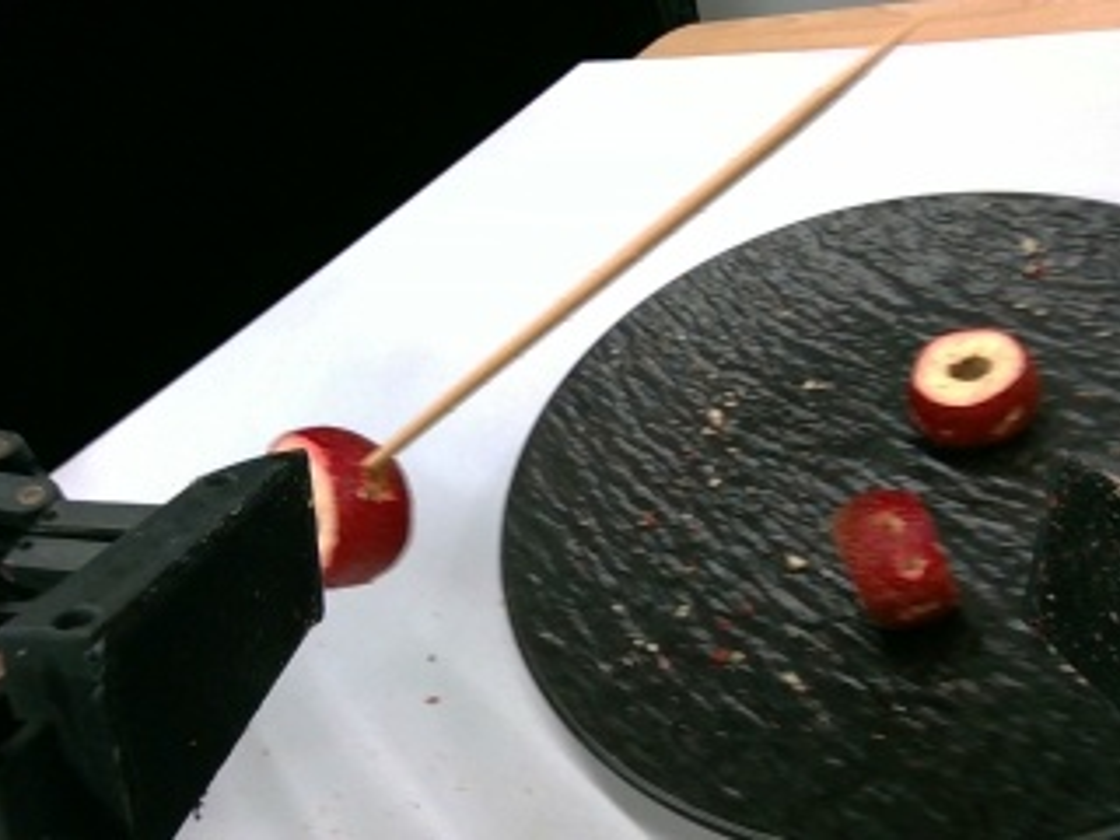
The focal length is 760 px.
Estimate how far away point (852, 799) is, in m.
0.143
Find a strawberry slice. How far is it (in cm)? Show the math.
Location: (887, 544)
Endpoints: (869, 490), (918, 625)
Apparent span = √((918 - 869)² + (625 - 490)²) = 144 px
Physical span ≈ 3.0 cm
Distance = focal length × physical span / apparent span = 760 × 3.0 / 144 = 15.8 cm
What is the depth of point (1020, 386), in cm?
18.4
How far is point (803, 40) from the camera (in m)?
0.465
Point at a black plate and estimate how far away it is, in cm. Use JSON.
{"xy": [799, 726], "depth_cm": 16.1}
